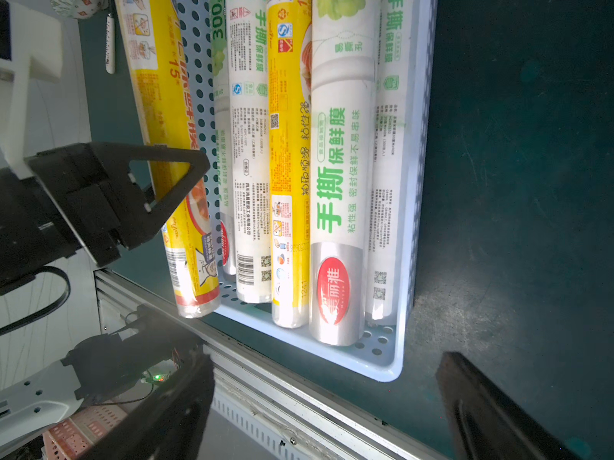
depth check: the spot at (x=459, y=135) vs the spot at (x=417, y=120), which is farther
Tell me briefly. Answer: The spot at (x=459, y=135), by depth.
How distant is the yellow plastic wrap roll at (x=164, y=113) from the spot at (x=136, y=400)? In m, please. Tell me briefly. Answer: approx 0.712 meters
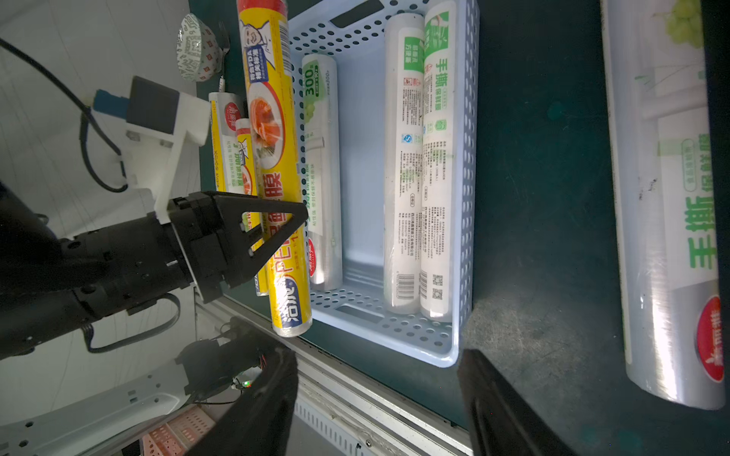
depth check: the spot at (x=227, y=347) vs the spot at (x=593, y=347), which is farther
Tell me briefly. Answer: The spot at (x=227, y=347), by depth.
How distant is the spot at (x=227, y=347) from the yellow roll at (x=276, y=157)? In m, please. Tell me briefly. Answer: approx 0.432 meters
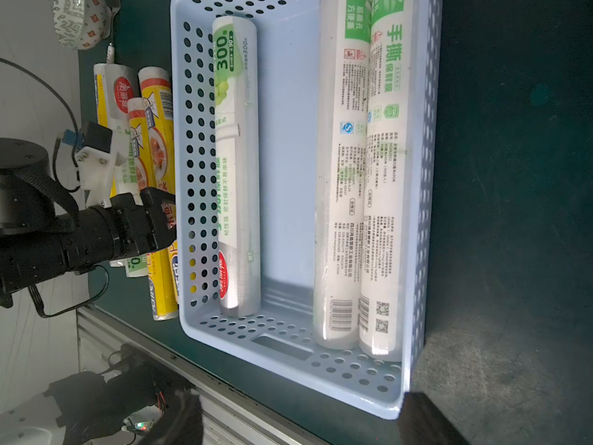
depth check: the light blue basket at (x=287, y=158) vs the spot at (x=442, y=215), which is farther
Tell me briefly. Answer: The light blue basket at (x=287, y=158), by depth.
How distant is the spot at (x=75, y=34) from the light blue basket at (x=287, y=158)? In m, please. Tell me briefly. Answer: approx 0.414 meters
